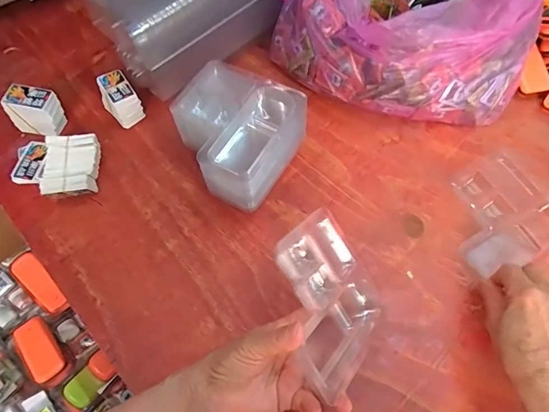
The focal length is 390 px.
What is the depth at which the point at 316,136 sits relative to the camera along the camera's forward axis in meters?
0.495

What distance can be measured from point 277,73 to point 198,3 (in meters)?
0.148

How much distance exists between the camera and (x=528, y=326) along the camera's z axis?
1.029 ft

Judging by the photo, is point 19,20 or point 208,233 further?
point 19,20

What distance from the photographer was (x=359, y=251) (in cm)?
41.8

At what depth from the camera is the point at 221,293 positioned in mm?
402

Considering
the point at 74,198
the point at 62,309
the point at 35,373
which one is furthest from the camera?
the point at 62,309

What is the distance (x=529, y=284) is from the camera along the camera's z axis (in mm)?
329

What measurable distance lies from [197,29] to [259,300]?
0.335 metres

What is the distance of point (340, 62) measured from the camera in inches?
18.11

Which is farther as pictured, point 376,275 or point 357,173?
point 357,173

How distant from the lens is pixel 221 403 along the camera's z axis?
31.1cm

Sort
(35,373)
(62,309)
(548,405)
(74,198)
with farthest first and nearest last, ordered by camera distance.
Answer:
(62,309) → (35,373) → (74,198) → (548,405)

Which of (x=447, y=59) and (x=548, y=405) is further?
(x=447, y=59)

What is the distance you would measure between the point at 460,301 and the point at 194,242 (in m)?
0.286

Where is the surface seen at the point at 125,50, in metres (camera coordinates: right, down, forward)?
(-0.179, -0.187, 0.467)

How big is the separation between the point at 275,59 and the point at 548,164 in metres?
0.372

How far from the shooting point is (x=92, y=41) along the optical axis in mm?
571

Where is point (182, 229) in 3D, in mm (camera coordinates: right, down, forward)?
(-102, 27, 434)

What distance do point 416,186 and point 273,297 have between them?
0.213 meters

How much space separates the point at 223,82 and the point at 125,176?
166 millimetres

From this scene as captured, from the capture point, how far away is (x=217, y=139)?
1.301 ft

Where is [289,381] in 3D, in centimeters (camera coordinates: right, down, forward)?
(1.3, 15.1, 33.4)
